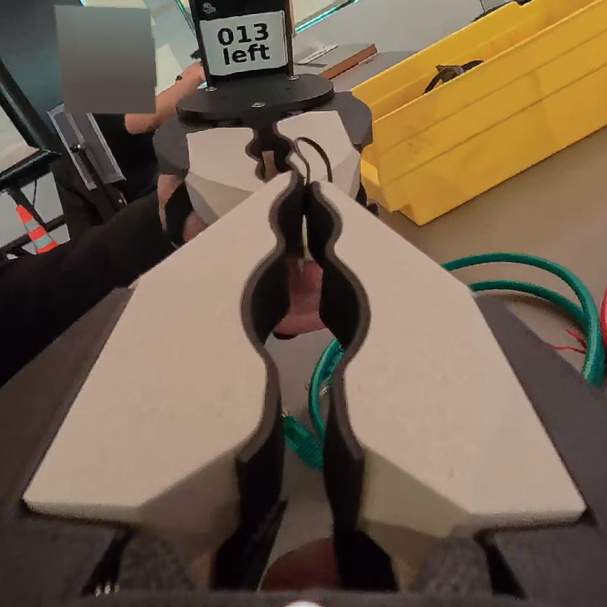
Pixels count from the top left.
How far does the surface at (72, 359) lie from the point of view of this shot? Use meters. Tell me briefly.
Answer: 0.084 m, roughly.
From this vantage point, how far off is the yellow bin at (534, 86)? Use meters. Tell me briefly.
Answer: 0.452 m from the camera.
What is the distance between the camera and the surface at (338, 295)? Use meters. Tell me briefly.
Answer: 0.103 m or so.
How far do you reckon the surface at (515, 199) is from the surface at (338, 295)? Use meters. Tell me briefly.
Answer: 0.397 m
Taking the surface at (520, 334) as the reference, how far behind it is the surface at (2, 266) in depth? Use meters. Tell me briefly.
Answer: By about 0.344 m.
